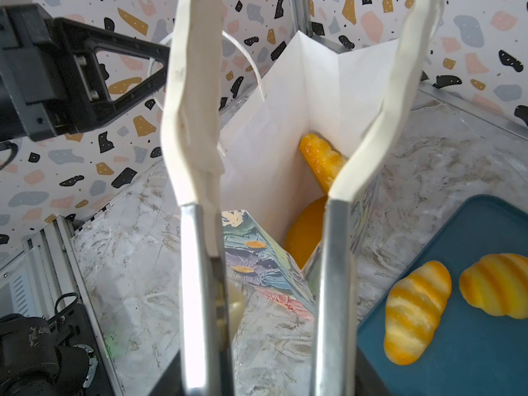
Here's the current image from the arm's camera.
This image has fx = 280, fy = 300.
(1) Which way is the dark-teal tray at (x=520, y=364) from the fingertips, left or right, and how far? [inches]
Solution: Right by 11.2in
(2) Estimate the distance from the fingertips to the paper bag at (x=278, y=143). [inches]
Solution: About 8.8in
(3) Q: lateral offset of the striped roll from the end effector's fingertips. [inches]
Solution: Right by 6.9in
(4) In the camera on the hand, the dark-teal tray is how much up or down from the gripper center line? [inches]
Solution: Down by 8.8in
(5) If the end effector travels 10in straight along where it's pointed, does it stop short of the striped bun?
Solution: No
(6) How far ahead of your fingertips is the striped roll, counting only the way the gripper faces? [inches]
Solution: About 6.9in
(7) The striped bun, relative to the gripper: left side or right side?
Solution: Right
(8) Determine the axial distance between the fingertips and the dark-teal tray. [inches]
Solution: About 5.3in
